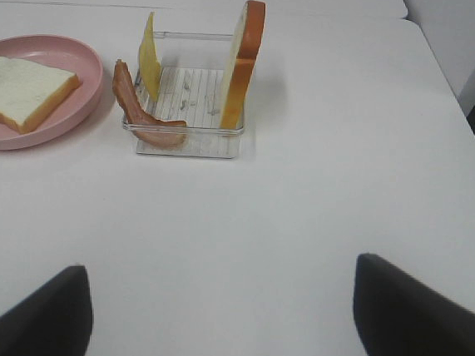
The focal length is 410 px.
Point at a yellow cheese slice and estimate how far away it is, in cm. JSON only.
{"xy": [148, 64], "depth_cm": 52.3}
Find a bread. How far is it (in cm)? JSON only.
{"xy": [13, 91], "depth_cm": 51.1}
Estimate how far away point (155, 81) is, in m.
0.55
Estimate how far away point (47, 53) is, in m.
0.59
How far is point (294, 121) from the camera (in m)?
0.52
